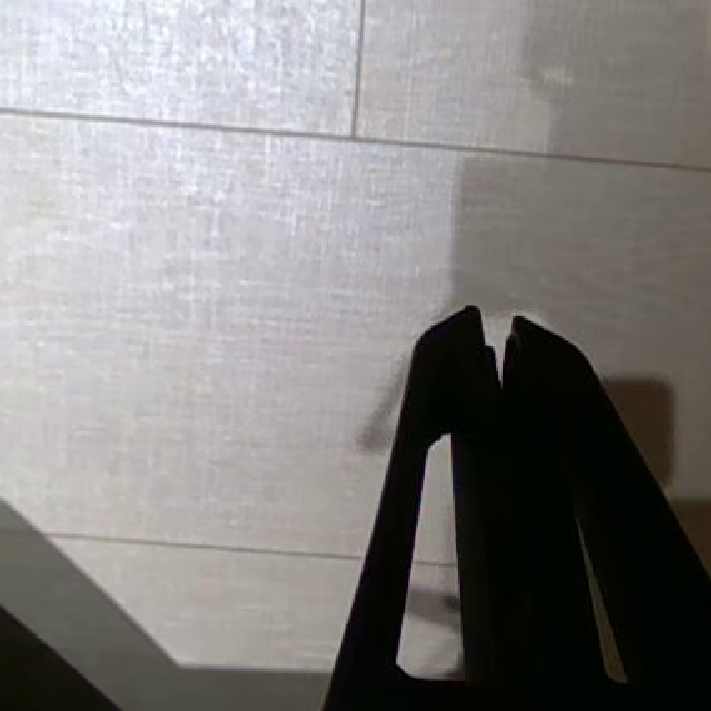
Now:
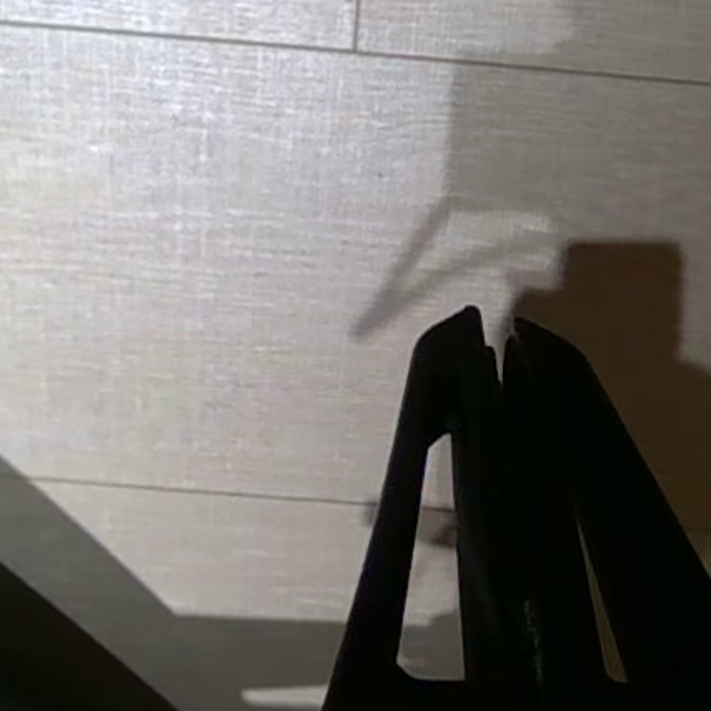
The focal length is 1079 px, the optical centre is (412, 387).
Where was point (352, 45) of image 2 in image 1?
[351, 133]
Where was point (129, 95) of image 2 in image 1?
[149, 178]
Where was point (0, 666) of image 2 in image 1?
out of view
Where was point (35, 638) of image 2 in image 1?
[45, 693]
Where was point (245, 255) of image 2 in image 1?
[252, 323]
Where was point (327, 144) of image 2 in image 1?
[328, 221]
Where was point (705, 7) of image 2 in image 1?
[666, 98]
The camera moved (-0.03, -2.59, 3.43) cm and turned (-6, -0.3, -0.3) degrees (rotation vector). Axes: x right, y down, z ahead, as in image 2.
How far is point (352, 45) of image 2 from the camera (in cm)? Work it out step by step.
Same point in image 1: (351, 133)
Lens distortion: small
With the camera's turn undone = (351, 133) rotated by (6, 0.3, 0.3) degrees = (357, 10)
Disparity in y = 10 − 45 = -35 px
Pixels from centre = 10 − 387 = -377 px
Depth = (focal length × move down − pixels from centre × move ahead) ÷ disparity = (1079 × (-2.59) − (-377) × 3.43) ÷ (-35) = (-2794.61 − (-1293.11)) ÷ (-35) = -1501.5 ÷ (-35) = 42.9 cm
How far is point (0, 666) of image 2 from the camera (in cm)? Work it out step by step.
Same point in image 1: out of view, so can't triangulate
Depth ≈ 49.4 cm
